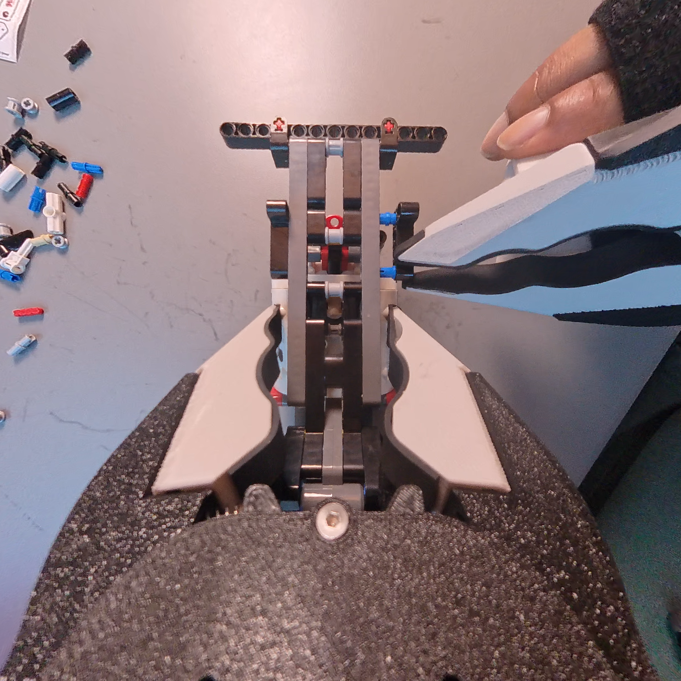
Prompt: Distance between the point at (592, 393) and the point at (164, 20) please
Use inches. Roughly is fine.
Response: 15 inches

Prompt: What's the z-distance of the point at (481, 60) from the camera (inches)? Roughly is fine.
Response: 8 inches

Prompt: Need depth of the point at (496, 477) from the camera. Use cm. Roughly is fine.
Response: 6 centimeters

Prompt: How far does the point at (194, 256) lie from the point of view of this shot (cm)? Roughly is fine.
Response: 19 centimeters

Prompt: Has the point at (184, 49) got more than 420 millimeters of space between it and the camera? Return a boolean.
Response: false

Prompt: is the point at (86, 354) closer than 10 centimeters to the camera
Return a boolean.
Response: false

